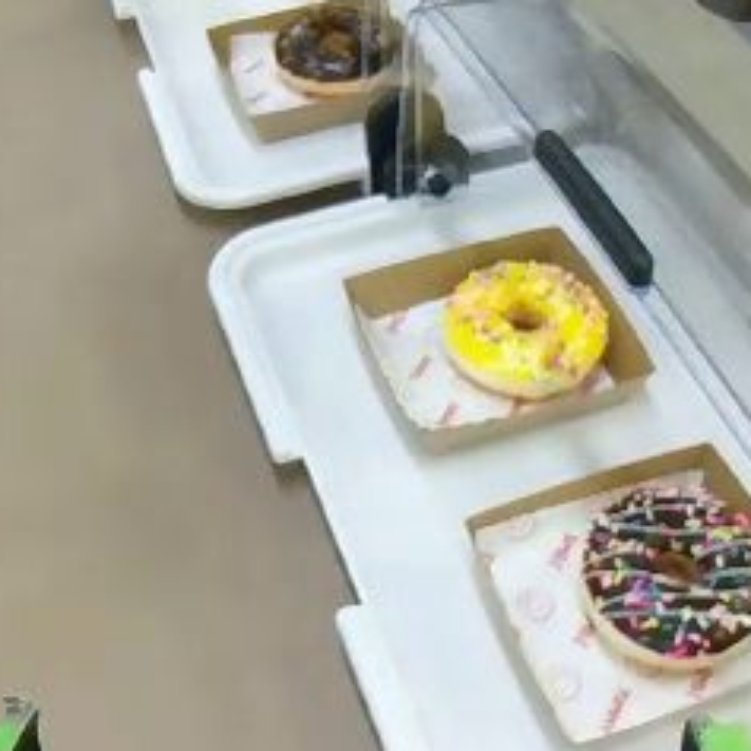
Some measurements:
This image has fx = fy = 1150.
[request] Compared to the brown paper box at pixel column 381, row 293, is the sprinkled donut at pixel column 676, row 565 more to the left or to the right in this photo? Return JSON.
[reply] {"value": "right"}
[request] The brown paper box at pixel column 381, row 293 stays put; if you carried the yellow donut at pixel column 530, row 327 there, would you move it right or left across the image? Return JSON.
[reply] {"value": "left"}
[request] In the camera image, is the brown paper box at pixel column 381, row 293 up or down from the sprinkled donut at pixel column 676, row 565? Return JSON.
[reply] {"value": "up"}
